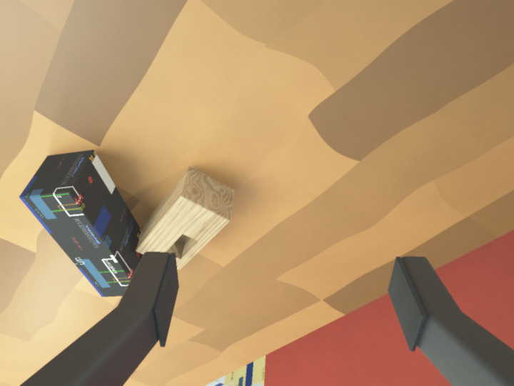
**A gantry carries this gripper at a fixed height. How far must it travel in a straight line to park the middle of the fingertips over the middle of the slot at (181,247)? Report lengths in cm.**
Approximately 13.1 cm

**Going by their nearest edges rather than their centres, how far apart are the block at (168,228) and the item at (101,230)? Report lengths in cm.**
Approximately 0.6 cm

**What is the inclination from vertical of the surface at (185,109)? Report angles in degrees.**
Approximately 90 degrees

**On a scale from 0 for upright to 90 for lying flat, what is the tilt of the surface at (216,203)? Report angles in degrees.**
Approximately 0 degrees

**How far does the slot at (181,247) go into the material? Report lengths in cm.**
Approximately 1.4 cm

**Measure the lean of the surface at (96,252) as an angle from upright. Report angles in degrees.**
Approximately 90 degrees

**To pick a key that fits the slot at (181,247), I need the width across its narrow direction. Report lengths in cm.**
Approximately 1.2 cm

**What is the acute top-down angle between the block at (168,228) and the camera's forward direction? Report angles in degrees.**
Approximately 31 degrees

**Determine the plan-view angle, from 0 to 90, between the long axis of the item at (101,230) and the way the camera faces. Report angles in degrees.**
Approximately 15 degrees

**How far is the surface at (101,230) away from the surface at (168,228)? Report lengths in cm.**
Approximately 4.2 cm

